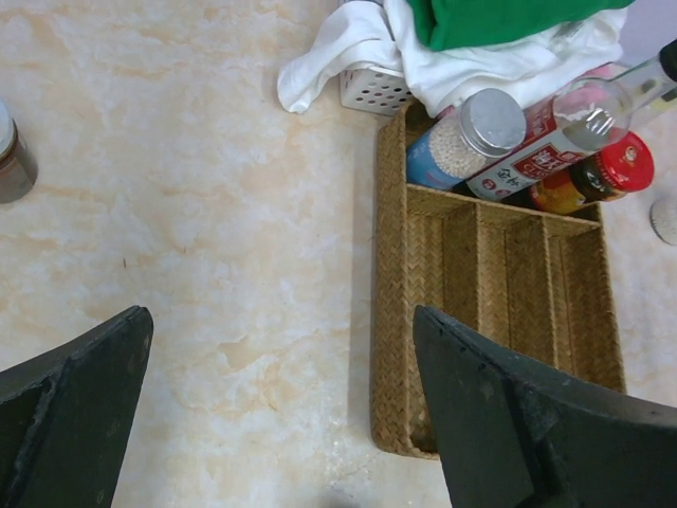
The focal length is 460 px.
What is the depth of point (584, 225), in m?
0.51
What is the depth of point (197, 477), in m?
0.39
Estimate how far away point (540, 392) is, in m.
0.08
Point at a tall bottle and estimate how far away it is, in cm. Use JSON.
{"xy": [580, 121], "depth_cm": 37.9}
